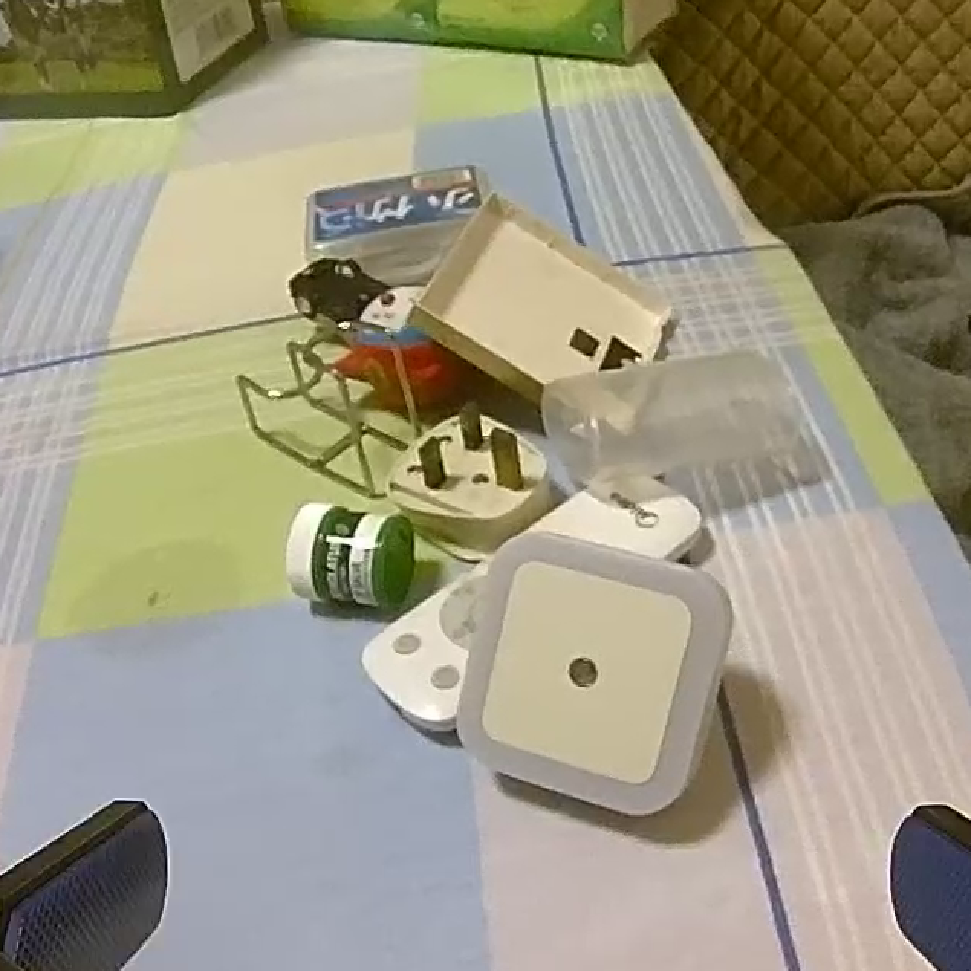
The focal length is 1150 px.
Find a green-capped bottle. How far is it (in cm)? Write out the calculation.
Pixel: (357, 558)
Opposite edges: (285, 554), (417, 567)
Apparent size = √((417 − 285)² + (567 − 554)²) = 133 px
Physical size ≈ 4.2 cm
Distance = focal length × physical size ÷ apparent size = 1150 × 4.2 ÷ 133 = 36.3 cm
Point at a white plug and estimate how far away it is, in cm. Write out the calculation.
Pixel: (471, 471)
Opposite edges: (414, 526), (524, 444)
Apparent size = √((524 − 414)² + (526 − 444)²) = 137 px
Physical size ≈ 4.5 cm
Distance = focal length × physical size ÷ apparent size = 1150 × 4.5 ÷ 137 = 37.8 cm
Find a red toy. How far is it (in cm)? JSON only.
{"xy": [398, 360], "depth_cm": 40.9}
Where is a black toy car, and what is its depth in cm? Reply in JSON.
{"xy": [337, 283], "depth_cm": 47.2}
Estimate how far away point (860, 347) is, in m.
0.75
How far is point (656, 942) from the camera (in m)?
0.28
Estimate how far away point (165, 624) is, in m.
0.37
